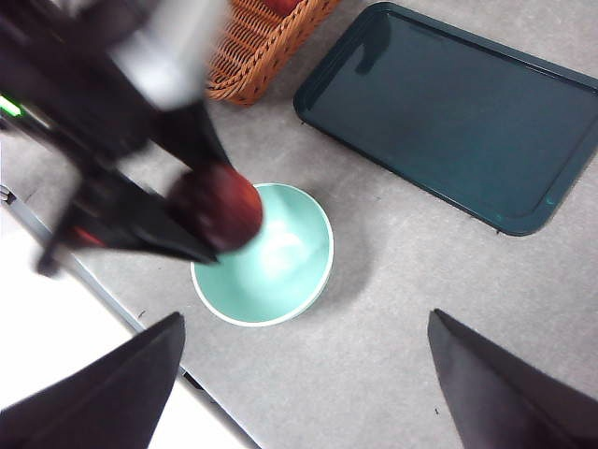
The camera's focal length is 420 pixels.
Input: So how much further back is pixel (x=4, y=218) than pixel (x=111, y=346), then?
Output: Roughly 91 millimeters farther from the camera.
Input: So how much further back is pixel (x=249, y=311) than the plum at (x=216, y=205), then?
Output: Roughly 118 millimeters farther from the camera.
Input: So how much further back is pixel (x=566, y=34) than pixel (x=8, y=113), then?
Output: Roughly 233 millimeters farther from the camera.
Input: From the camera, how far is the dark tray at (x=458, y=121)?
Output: Somewhere near 391 millimeters.
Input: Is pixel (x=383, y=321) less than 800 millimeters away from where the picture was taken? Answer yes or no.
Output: yes
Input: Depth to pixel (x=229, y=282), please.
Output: 367 millimeters, roughly.
